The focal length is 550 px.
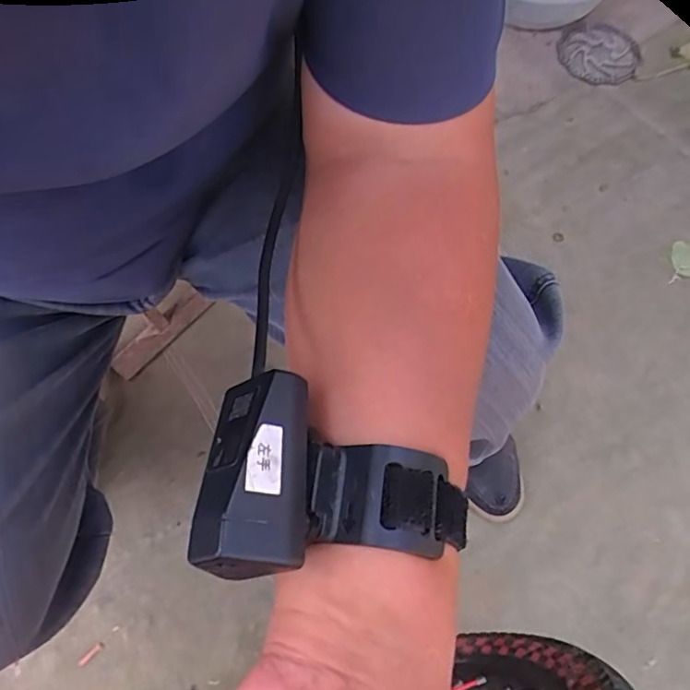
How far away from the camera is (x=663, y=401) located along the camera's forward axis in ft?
2.624

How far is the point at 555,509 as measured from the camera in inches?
29.08

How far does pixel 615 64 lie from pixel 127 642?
1.220 meters

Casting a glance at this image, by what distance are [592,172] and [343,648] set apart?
948mm

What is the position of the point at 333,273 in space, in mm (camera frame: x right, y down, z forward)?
(-5, -30, 232)

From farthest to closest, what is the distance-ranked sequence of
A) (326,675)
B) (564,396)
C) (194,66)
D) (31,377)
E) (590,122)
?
(590,122) > (564,396) > (31,377) > (194,66) > (326,675)

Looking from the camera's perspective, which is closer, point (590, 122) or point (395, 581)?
point (395, 581)

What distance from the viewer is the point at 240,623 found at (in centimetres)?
68.3

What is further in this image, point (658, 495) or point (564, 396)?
point (564, 396)

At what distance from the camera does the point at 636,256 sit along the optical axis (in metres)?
0.906

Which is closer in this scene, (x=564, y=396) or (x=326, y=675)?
(x=326, y=675)

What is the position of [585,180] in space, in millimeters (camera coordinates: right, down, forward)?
(408, -279, 930)

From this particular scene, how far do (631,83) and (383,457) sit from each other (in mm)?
1108

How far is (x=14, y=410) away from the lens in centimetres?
38.4

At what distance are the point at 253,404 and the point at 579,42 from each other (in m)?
1.130

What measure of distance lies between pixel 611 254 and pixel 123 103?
2.822ft

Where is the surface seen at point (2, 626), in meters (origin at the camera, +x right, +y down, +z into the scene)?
(-0.228, 0.187, 0.364)

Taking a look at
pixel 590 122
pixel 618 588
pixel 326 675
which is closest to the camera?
pixel 326 675

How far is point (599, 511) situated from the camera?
0.727m

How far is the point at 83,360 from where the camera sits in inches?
17.09

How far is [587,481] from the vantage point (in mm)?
747

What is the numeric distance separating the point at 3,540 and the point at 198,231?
246 mm

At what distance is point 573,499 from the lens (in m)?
0.740
